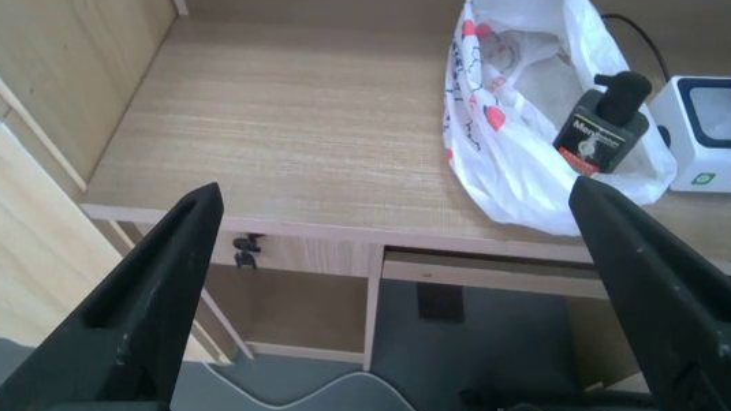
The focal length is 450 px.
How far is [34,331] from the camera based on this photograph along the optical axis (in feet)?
2.88

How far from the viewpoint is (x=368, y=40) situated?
1.995 ft

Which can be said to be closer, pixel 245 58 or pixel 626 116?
pixel 626 116

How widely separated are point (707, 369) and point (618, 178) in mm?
387

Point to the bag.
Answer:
(523, 111)

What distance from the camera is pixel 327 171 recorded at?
1.568ft

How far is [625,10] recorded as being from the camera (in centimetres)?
66.9

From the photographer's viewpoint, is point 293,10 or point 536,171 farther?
point 293,10

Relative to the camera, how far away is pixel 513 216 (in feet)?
1.38

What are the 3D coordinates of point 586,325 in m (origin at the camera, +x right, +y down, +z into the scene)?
(0.509, 0.278, 1.036)

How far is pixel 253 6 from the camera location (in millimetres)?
642

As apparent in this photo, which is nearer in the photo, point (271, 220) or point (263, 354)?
point (271, 220)

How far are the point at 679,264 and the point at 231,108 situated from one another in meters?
0.50

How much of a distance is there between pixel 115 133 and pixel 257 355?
0.72 metres

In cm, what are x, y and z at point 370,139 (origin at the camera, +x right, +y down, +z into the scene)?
(0.6, -7.3, 50.6)

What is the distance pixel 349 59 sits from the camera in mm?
583

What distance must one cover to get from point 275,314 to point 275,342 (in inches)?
2.40

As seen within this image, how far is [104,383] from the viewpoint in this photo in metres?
0.07

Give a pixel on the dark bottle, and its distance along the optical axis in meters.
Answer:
(603, 127), 0.406 meters
